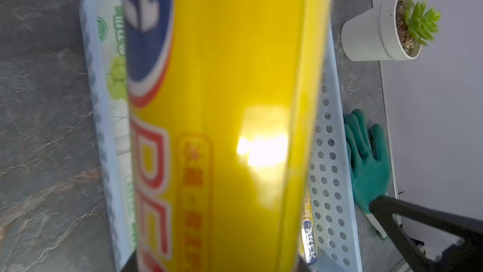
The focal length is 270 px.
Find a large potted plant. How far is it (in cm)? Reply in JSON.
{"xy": [388, 34], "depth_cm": 38.9}
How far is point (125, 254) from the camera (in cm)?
20.0
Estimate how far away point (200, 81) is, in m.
0.048
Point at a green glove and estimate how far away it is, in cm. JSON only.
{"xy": [367, 147], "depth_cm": 43.9}
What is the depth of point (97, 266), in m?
0.239
